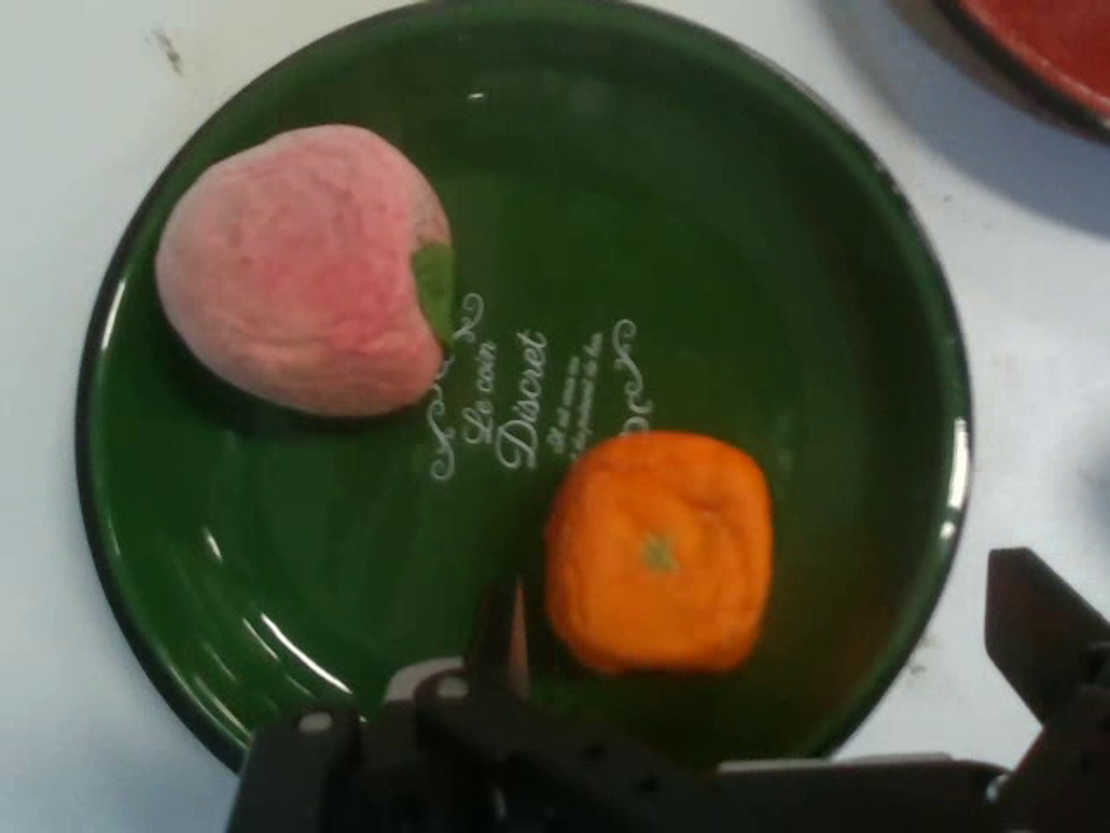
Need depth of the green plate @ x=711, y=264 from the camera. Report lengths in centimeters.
It's roughly 30cm from the lens.
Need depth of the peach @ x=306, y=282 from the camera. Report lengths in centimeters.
It's roughly 24cm from the lens.
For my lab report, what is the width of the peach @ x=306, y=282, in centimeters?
Roughly 7cm.
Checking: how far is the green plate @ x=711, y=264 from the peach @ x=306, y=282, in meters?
About 0.12m apart.
